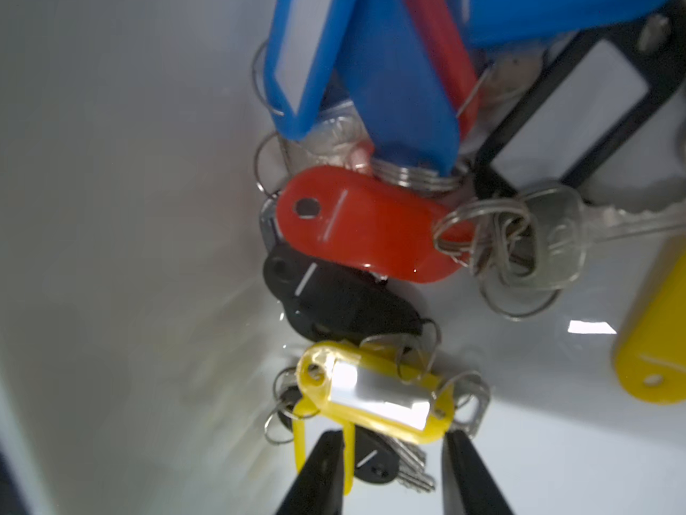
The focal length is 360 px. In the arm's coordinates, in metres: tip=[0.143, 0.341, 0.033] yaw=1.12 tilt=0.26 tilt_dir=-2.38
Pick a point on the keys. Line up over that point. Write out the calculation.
Keys: at (371, 222)
Spot straight below the gripper: (390, 417)
Offset right in the picture: about -0.004 m
Offset up in the picture: about 0.058 m
Picture right, in the arm's axes = (cos(yaw), sin(yaw)) = (cos(1.12), sin(1.12)) = (0.436, 0.900)
Picture up, in the arm's axes = (-sin(yaw), cos(yaw)) = (-0.900, 0.436)
Move = offset right * picture right + offset up * picture up = -0.004 * (0.436, 0.900) + 0.058 * (-0.900, 0.436) = (-0.054, 0.022) m
Goal = tip + move = (0.143, 0.341) + (-0.054, 0.022) = (0.089, 0.363) m
Distance to move = sqrt((-0.054)^2 + 0.022^2) = 0.058 m
Lined up before moving (within 0.02 m)? 0.058 >= 0.02, so no
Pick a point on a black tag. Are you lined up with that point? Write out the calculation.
Black tag: at (376, 464)
Spot straight below the gripper: (390, 417)
Offset right in the picture: about -0.006 m
Offset up in the picture: about -0.029 m
Picture right, in the arm's axes = (cos(yaw), sin(yaw)) = (cos(1.12), sin(1.12)) = (0.436, 0.900)
Picture up, in the arm's axes = (-sin(yaw), cos(yaw)) = (-0.900, 0.436)
Move = offset right * picture right + offset up * picture up = -0.006 * (0.436, 0.900) + (-0.029) * (-0.900, 0.436) = (0.023, -0.018) m
Goal = tip + move = (0.143, 0.341) + (0.023, -0.018) = (0.166, 0.323) m
Distance to move = sqrt(0.023^2 + (-0.018)^2) = 0.029 m
Lined up (within 0.02 m)? 0.029 >= 0.02, so no
